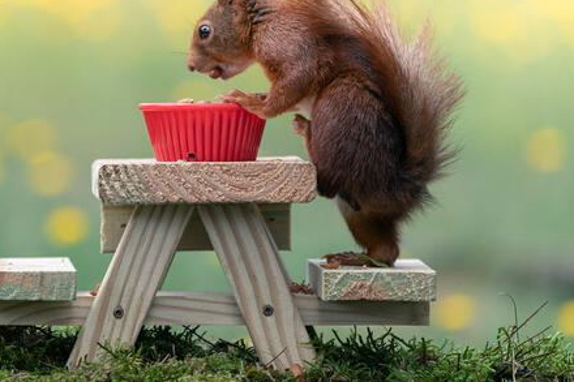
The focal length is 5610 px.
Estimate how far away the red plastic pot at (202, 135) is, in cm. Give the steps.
Opposite edges: (147, 131), (263, 131)
True size ≈ 6.6 cm
Size in the image = 263 − 147 = 116 px
Distance from the camera = focal length × true size / size in the image = 5610 × 6.6 / 116 = 319.2 cm
